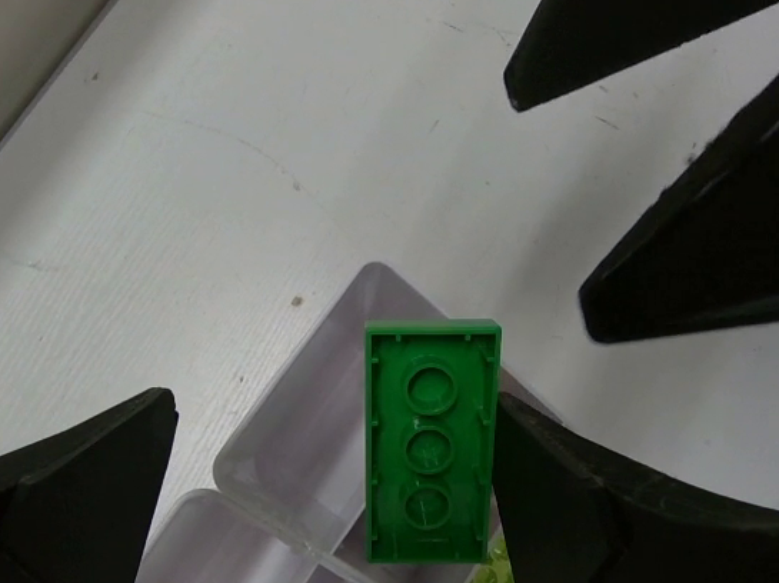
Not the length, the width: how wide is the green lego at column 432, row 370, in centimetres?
3.0

